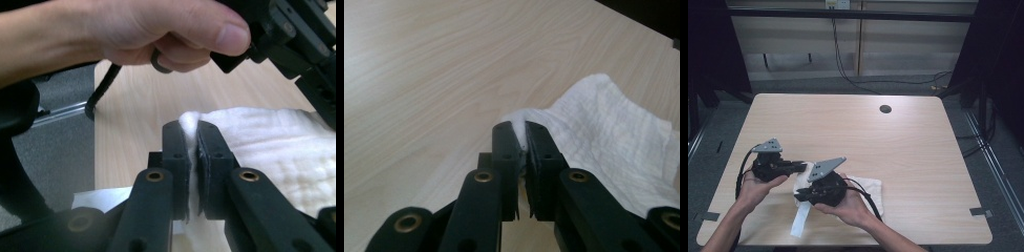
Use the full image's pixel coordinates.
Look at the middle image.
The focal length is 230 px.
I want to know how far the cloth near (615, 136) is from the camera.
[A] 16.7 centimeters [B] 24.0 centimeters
[B] 24.0 centimeters
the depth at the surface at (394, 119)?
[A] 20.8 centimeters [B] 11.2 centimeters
[A] 20.8 centimeters
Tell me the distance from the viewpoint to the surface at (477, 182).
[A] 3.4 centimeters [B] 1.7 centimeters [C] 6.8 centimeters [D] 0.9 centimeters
[C] 6.8 centimeters
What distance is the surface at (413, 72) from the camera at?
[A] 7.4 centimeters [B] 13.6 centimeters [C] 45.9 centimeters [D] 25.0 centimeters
[D] 25.0 centimeters
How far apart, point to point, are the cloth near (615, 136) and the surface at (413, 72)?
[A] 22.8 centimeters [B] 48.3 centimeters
[A] 22.8 centimeters
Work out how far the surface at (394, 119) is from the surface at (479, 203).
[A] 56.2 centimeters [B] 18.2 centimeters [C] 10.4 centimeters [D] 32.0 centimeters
[B] 18.2 centimeters
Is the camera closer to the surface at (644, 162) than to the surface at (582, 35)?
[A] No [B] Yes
[B] Yes
